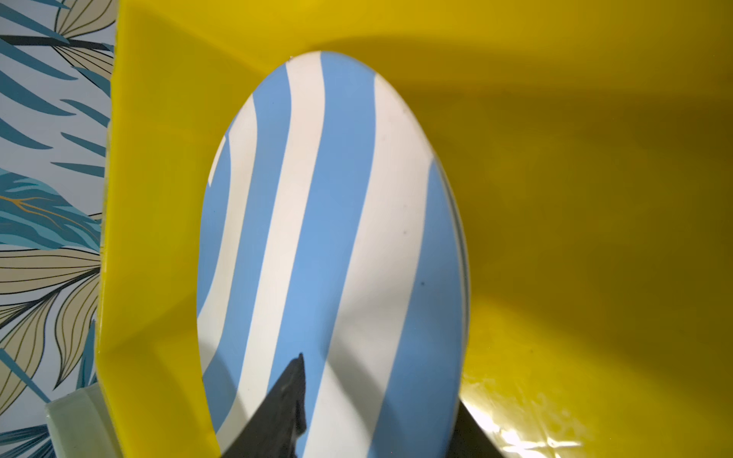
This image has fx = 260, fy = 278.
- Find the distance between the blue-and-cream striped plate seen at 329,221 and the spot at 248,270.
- 7.4 cm
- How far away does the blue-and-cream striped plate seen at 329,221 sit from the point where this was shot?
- 10.5 cm
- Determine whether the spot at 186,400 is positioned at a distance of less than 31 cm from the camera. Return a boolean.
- true
